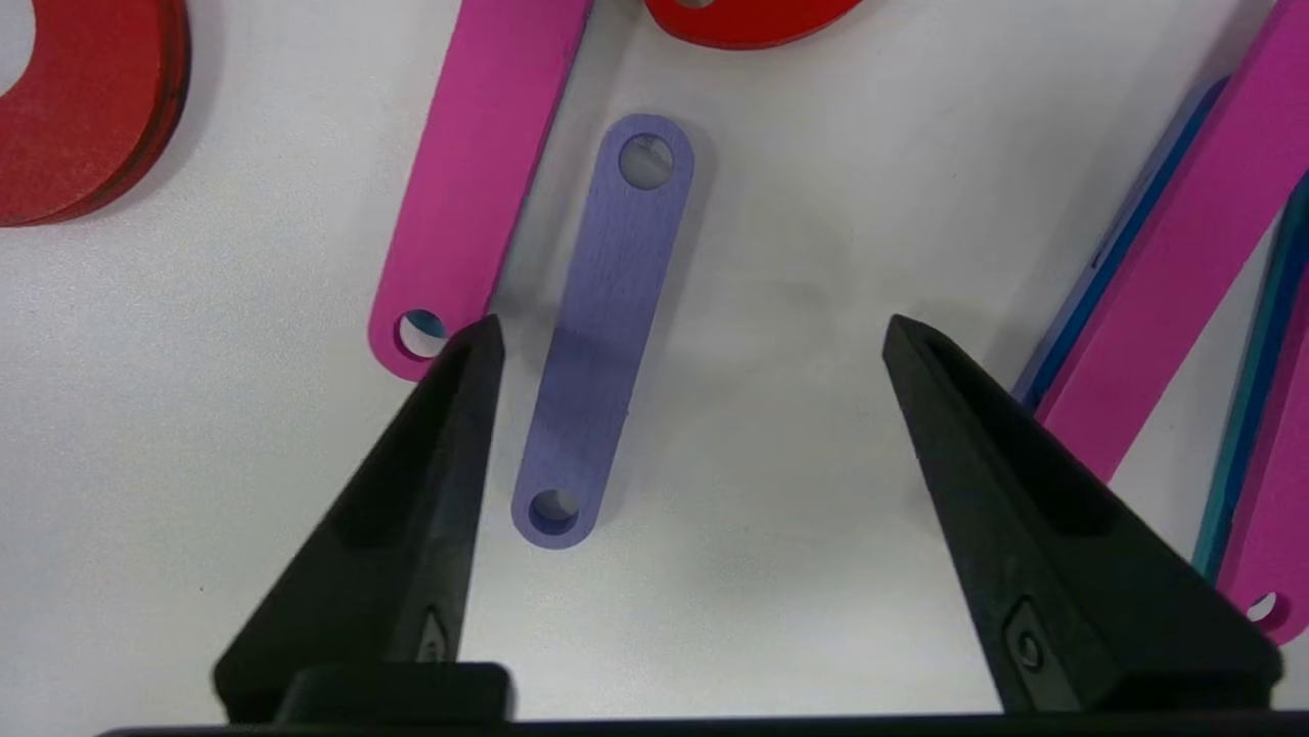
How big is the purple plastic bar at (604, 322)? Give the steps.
Actual size ≈ 8.6 cm
Endpoints: (547, 547), (658, 116)
Size in the image = √((658 − 547)² + (547 − 116)²) = 445 px
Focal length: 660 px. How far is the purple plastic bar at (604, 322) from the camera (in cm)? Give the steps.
Depth = focal length × actual size / size in the image = 660 × 8.6 / 445 = 12.8 cm
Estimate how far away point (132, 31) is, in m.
0.112
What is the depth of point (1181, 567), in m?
0.070
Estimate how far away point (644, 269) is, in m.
0.124
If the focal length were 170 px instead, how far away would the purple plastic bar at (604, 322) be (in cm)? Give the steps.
Depth = focal length × actual size / size in the image = 170 × 8.6 / 445 = 3.3 cm
